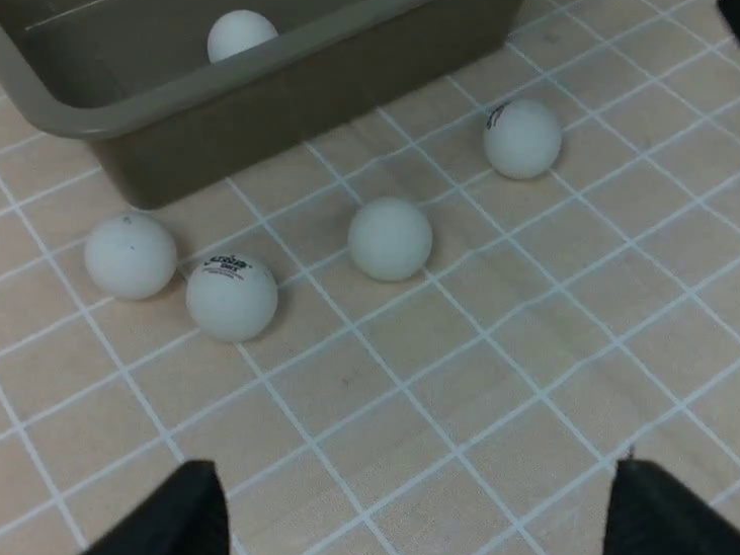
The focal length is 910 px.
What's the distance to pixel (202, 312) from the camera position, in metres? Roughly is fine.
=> About 0.40 m.
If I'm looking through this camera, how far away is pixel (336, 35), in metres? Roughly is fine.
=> About 0.41 m.
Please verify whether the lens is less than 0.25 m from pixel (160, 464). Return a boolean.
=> False
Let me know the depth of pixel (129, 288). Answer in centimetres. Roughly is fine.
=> About 42 cm.
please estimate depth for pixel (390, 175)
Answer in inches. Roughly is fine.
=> About 19 in.
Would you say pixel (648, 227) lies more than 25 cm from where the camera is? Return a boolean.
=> True
